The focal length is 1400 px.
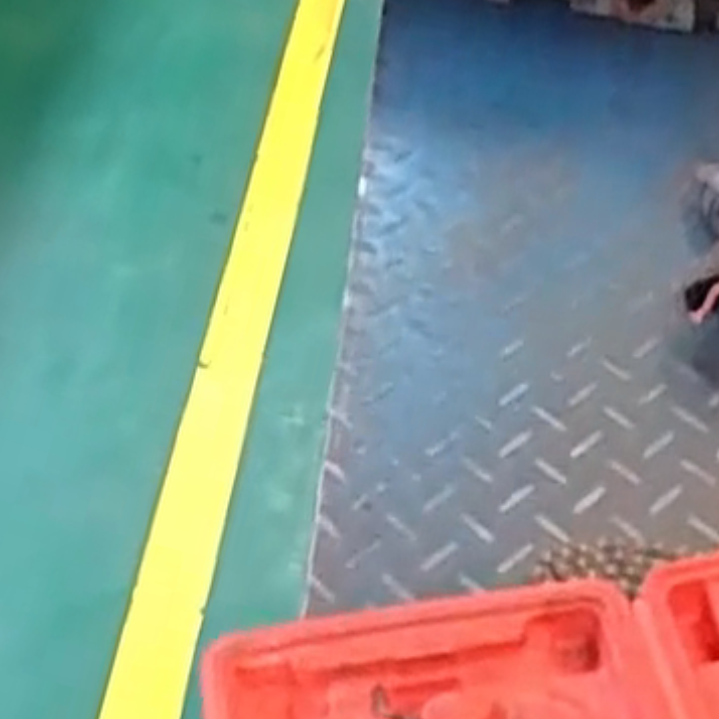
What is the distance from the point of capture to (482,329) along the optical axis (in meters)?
0.826

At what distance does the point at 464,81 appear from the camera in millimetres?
991

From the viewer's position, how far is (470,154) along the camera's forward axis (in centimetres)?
94.6

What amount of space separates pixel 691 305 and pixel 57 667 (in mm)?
1066

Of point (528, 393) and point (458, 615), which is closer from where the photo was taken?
point (458, 615)

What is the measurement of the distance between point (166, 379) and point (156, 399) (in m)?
0.035

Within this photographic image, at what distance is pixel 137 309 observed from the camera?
1999 mm

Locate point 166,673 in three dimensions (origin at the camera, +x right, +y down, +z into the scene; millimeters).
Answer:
(-210, 342, 1536)

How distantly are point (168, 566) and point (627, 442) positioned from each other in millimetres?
987

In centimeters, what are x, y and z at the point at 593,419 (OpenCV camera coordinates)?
(12.8, 3.3, 76.1)

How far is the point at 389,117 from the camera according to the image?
3.162ft

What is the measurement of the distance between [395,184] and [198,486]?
2.900 ft

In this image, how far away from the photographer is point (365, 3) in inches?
61.51

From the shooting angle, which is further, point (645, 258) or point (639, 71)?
point (639, 71)

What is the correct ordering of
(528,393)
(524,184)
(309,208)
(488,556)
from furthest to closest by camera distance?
(309,208)
(524,184)
(528,393)
(488,556)

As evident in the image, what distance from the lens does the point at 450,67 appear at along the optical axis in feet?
3.294

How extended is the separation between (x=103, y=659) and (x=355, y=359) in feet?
2.955

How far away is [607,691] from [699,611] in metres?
0.063

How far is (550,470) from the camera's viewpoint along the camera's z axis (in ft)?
2.423

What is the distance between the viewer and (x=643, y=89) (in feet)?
3.172

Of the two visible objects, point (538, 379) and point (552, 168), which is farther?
point (552, 168)

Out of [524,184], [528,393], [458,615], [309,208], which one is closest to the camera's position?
[458,615]

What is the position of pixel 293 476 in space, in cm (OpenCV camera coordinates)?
(-8.2, 14.4, 173.4)
